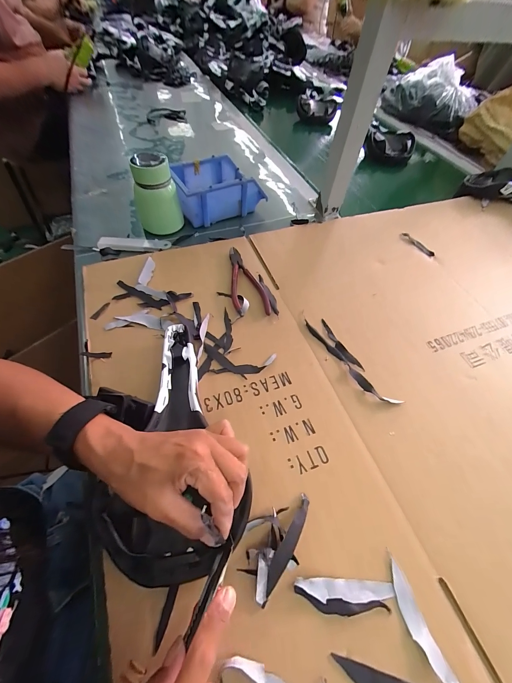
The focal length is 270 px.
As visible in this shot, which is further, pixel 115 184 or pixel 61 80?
pixel 61 80

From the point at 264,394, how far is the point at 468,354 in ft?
1.048

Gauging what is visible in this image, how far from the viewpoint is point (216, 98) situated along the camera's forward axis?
40.59 inches

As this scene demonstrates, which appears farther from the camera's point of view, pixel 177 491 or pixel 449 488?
pixel 449 488

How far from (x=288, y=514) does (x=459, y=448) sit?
230mm

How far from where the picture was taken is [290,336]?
39.3cm

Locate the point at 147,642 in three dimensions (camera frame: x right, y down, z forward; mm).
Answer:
(-90, 251, 222)

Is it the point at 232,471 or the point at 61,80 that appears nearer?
the point at 232,471

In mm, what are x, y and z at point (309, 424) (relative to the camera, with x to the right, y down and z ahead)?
(67, 103, 328)

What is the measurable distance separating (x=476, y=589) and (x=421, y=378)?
22.2 centimetres

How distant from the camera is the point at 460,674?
22.0cm

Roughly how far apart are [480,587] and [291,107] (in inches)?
61.22

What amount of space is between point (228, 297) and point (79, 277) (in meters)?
0.267

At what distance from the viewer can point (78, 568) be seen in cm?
31.9

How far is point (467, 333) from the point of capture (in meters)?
0.425

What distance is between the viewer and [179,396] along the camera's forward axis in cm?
31.1

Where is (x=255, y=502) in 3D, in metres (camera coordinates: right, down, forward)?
(-0.001, 0.168, 0.277)

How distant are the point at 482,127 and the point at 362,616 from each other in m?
1.218

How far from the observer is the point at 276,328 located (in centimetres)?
40.2

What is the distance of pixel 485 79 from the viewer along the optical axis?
1.227 metres

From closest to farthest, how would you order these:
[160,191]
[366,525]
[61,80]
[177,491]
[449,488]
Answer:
[177,491]
[366,525]
[449,488]
[160,191]
[61,80]

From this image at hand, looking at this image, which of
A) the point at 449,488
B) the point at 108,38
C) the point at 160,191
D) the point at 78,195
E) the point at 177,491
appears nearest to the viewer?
the point at 177,491

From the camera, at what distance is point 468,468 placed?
0.317 meters
